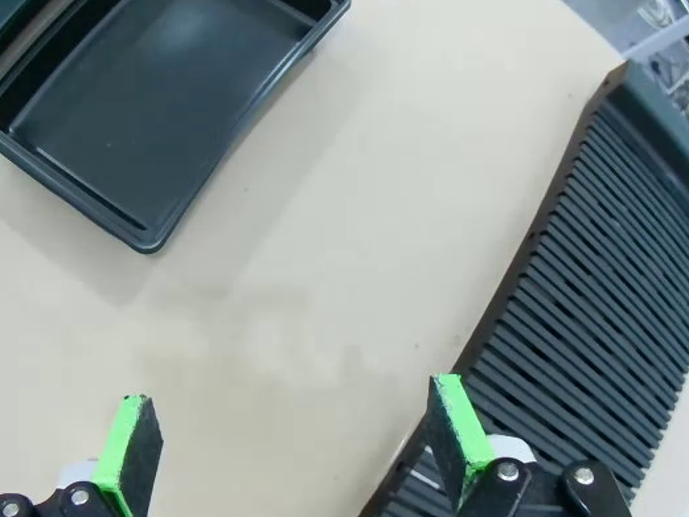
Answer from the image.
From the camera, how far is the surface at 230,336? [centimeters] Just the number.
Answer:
24.1
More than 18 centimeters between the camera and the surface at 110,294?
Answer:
yep
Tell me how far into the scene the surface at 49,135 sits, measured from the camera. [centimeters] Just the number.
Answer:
22.8
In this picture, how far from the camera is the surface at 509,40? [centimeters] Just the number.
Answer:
32.1
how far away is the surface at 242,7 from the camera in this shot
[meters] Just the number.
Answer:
0.268
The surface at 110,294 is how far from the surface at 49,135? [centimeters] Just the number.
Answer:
9.9
